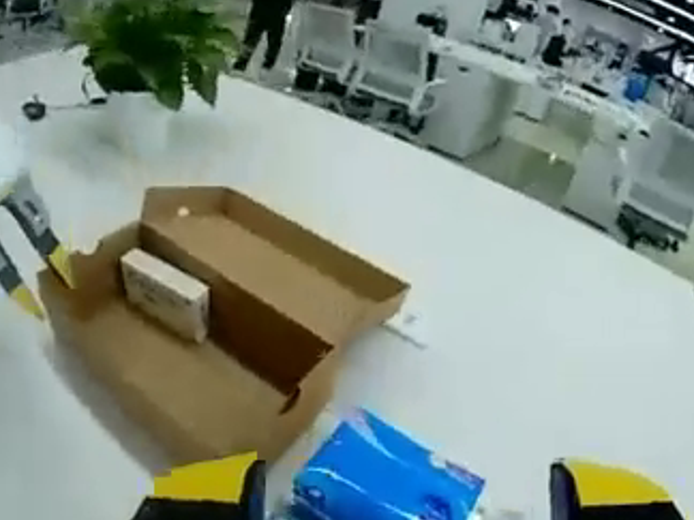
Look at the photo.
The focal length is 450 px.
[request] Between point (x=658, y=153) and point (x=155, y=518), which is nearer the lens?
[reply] point (x=155, y=518)
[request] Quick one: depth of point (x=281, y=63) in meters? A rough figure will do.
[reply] 4.1 m
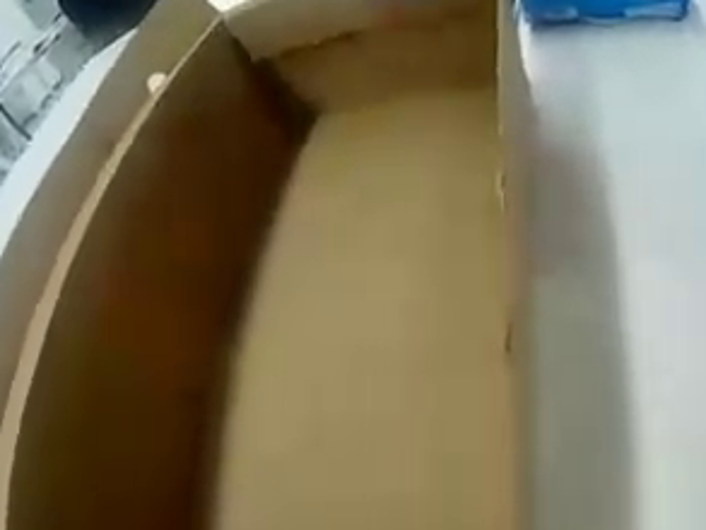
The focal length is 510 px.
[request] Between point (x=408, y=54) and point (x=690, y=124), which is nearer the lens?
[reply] point (x=690, y=124)
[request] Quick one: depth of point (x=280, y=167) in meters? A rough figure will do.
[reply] 0.3 m
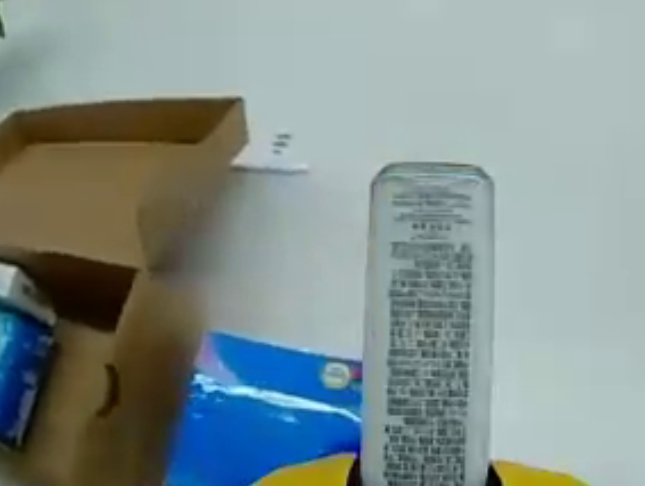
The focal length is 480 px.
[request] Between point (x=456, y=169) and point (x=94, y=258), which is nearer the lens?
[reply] point (x=456, y=169)
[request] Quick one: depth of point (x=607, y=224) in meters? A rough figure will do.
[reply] 0.3 m
